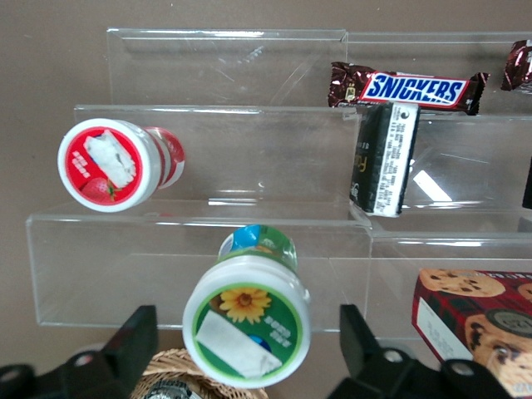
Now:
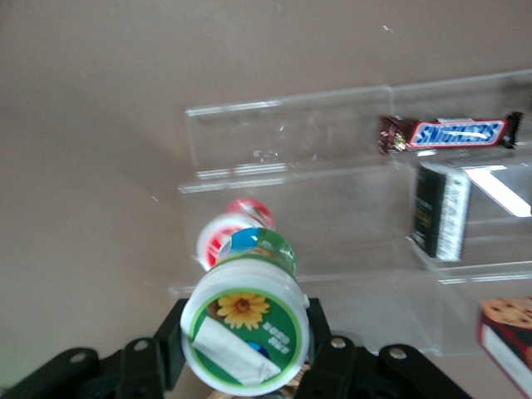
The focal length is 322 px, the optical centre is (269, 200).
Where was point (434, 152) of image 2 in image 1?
hidden
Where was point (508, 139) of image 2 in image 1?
[471, 102]
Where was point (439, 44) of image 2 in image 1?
out of view
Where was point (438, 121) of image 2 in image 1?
[396, 74]
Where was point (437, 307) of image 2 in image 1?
[367, 275]
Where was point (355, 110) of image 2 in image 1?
[306, 56]
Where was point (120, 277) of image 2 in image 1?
[7, 226]
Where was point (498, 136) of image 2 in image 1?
[460, 96]
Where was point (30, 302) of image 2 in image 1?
out of view
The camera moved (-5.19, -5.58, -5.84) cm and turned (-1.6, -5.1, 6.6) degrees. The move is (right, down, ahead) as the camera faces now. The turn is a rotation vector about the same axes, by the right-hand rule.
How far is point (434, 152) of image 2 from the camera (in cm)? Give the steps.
Match in image 1: hidden, so can't triangulate
Depth by eye ≈ 35.0 cm
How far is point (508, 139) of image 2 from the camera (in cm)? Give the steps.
Match in image 1: (471, 102)
Lens distortion: small
Without the rotation = (471, 102) rotated by (1.6, 5.1, -6.6) degrees = (501, 60)
Parallax in y = 60 - 139 = -79 px
Pixels from centre = 60 - 200 = -140 px
Depth = (focal length · move down - pixels from centre · move ahead) / parallax = (322 · (-5.58) - (-140) · (-5.84)) / (-79) = (-1796.76 - 817.6) / (-79) = -2614.36 / (-79) = 33.1 cm
